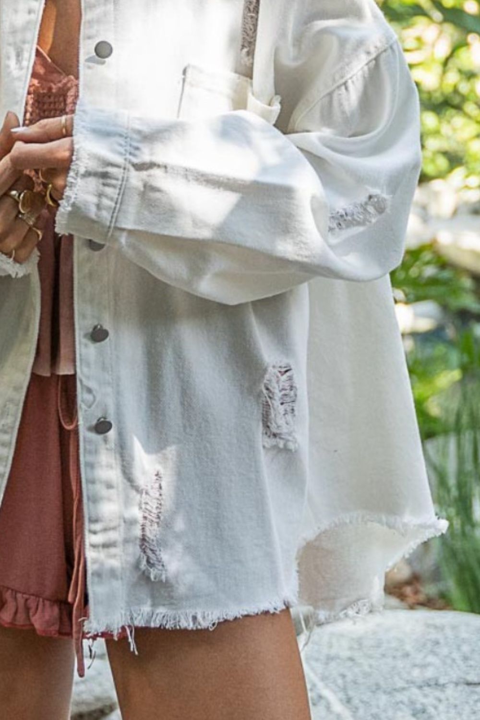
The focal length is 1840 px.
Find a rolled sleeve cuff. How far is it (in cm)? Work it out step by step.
Pixel: (95, 172)
Edges: (85, 237), (105, 110)
Size in the image = √((105 - 85)² + (237 - 110)²) = 129 px
Actual size ≈ 11.8 cm
Distance = focal length × actual size / size in the image = 1840 × 11.8 / 129 = 168.3 cm
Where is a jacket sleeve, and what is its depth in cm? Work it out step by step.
Pixel: (254, 186)
Edges: (58, 215), (418, 163)
Size in the image = √((418 - 58)² + (215 - 163)²) = 364 px
Actual size ≈ 34.4 cm
Distance = focal length × actual size / size in the image = 1840 × 34.4 / 364 = 173.9 cm
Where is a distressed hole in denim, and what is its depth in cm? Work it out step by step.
Pixel: (152, 529)
Edges: (152, 580), (157, 470)
Size in the image = √((157 - 152)² + (580 - 470)²) = 110 px
Actual size ≈ 10.6 cm
Distance = focal length × actual size / size in the image = 1840 × 10.6 / 110 = 177.3 cm
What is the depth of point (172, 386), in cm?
178.9
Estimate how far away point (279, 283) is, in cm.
179.5
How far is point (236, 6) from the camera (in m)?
1.859
